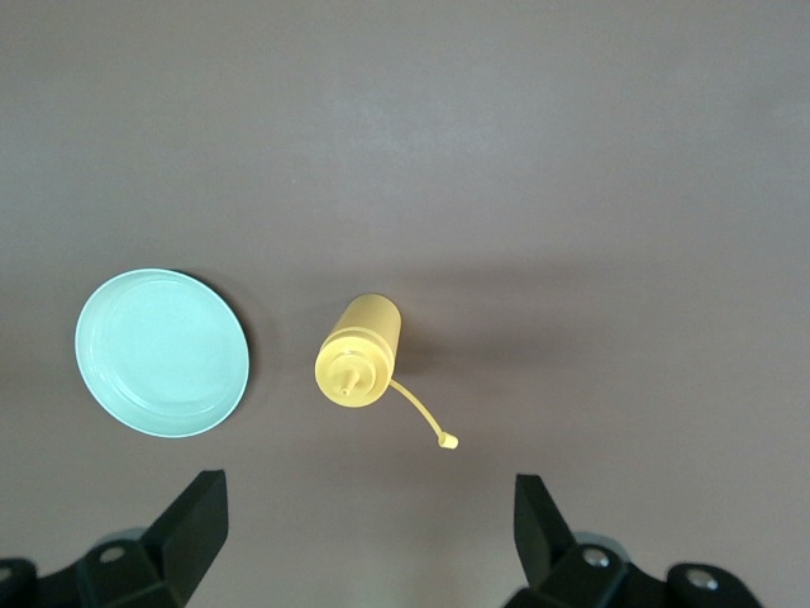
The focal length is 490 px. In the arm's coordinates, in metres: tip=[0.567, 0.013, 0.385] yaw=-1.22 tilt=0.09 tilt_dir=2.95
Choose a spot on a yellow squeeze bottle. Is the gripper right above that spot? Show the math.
Yellow squeeze bottle: at (361, 352)
Where the gripper would land: (411, 292)
Error right in the image ≈ -0.034 m
Error up in the image ≈ -0.021 m
Image right, in the arm's axes = (cos(yaw), sin(yaw)) = (cos(-1.22), sin(-1.22)) = (0.344, -0.939)
Image up, in the arm's axes = (-sin(yaw), cos(yaw)) = (0.939, 0.344)
Move = error right · image right + error up · image up = -0.034 · (0.344, -0.939) + (-0.021) · (0.939, 0.344) = (-0.031, 0.025) m
New position = tip + move = (0.567, 0.013) + (-0.031, 0.025) = (0.536, 0.038) m
Length of the move = √((-0.031)² + 0.025²) = 0.040 m
Lined up (within 0.02 m)? 0.040 ≥ 0.02, so no
